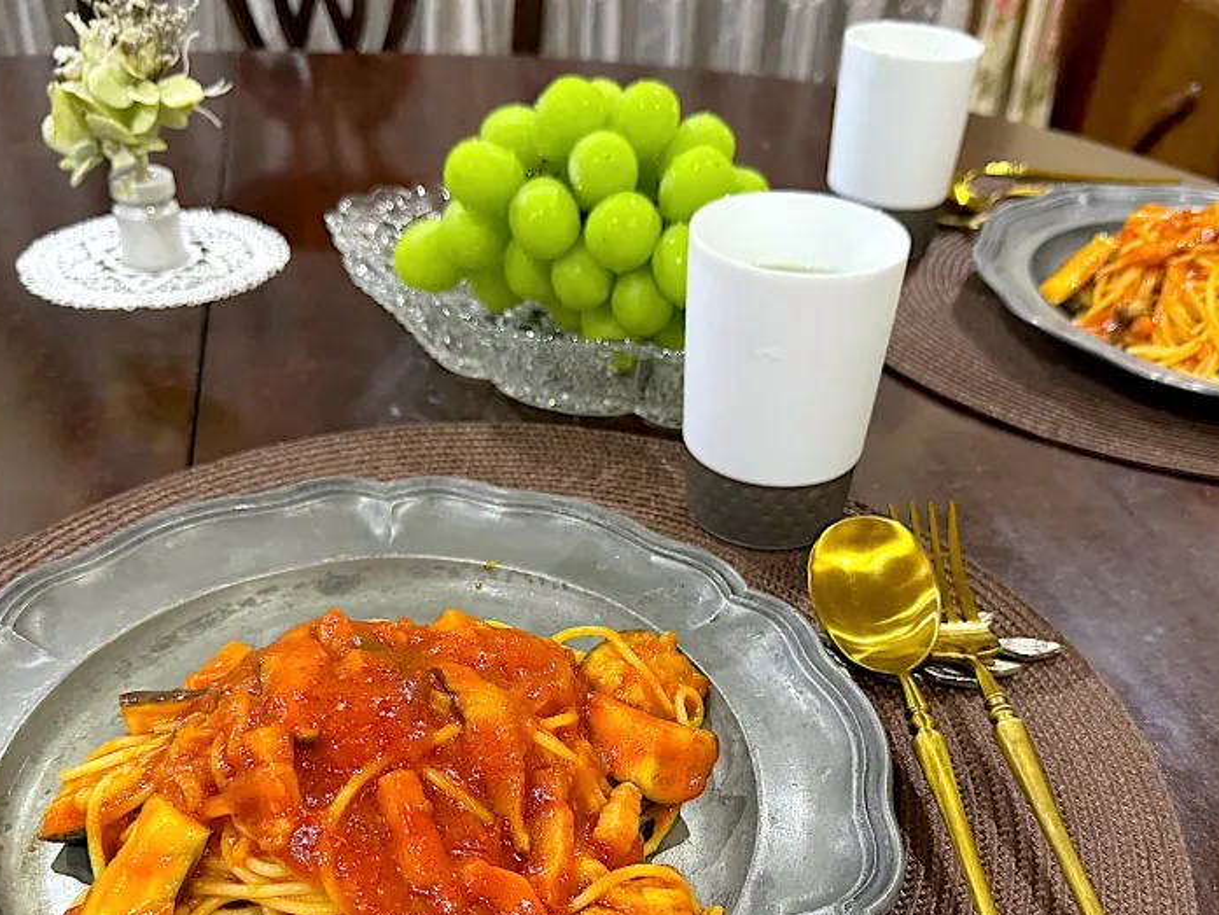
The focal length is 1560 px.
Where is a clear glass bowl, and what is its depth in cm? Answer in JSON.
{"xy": [506, 335], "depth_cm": 57.1}
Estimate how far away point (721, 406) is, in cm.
50.8
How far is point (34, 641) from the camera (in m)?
0.449
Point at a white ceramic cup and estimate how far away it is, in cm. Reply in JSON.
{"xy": [787, 336], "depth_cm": 48.0}
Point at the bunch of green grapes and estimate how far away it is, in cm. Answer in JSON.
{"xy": [581, 209], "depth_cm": 56.5}
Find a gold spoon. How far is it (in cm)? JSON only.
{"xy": [894, 642], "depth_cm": 48.0}
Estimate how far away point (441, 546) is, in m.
0.496
